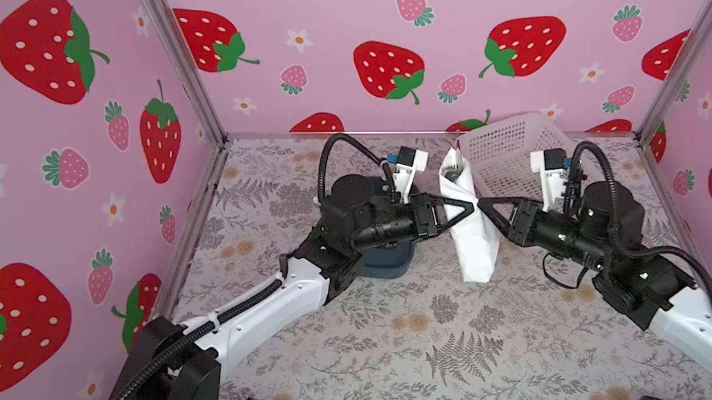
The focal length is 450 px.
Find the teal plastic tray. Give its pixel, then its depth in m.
(391, 263), 0.914 m
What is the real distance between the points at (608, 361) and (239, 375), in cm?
70.1
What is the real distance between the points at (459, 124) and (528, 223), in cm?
68.7
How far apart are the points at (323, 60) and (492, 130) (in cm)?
45.5
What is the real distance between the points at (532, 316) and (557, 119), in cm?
58.3
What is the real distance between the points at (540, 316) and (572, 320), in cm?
6.4
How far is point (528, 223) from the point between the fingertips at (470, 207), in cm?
11.2
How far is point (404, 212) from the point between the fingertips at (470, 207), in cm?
11.2
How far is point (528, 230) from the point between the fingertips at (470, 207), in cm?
11.3
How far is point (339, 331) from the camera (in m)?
0.90
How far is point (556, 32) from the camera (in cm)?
104.8
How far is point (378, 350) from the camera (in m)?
0.87
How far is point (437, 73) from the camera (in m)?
1.14
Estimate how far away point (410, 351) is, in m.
0.87
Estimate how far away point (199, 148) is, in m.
1.21
